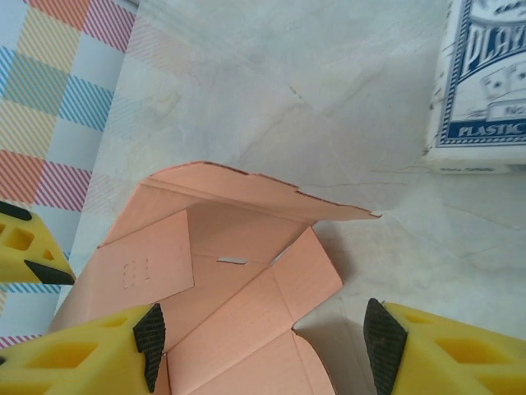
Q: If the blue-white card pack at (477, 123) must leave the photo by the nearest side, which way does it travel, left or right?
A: right
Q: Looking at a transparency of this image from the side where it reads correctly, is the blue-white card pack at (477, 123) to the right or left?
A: right
